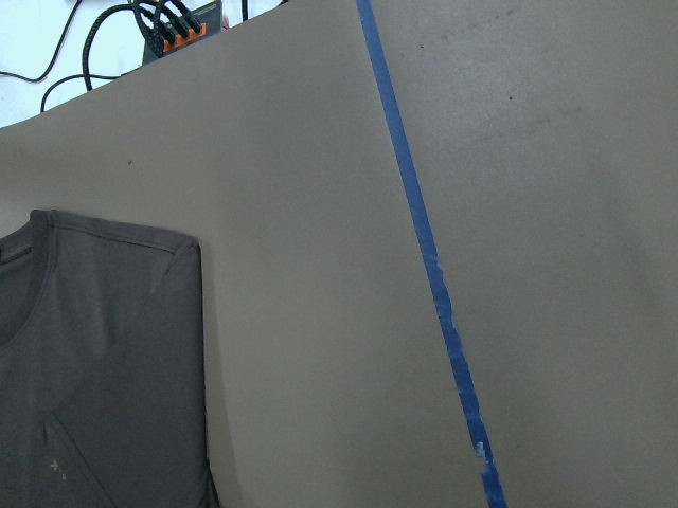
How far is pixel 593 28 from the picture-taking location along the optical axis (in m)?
0.311

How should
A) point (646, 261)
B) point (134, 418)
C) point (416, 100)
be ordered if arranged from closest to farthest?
point (646, 261) → point (416, 100) → point (134, 418)

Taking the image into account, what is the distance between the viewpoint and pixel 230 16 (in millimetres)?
495

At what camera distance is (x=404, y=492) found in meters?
0.303

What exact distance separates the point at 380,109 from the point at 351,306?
0.139 meters

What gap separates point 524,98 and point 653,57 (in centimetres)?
7.7

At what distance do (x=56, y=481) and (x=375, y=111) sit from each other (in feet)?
1.217

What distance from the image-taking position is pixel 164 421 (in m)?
0.358

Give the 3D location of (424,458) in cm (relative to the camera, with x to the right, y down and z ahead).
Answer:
(5.2, 12.8, 30.3)

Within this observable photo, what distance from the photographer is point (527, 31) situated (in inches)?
12.70

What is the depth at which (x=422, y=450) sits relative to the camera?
30.4cm

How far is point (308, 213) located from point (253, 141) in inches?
2.92

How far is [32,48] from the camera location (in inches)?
23.68

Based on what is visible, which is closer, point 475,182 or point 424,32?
point 475,182

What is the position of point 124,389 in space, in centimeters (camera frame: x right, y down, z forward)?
(-16.4, 10.5, 37.1)

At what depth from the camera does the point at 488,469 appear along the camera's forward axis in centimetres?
29.1

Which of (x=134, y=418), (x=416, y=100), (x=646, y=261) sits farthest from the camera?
(x=134, y=418)

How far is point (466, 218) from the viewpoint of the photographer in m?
0.316

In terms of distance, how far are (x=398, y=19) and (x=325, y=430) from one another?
290 millimetres

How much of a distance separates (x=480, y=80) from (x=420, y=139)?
0.055 metres

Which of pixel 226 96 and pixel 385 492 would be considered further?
pixel 226 96

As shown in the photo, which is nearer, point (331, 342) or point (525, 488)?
point (525, 488)

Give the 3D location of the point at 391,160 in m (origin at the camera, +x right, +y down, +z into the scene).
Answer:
(0.035, -0.063, 0.337)
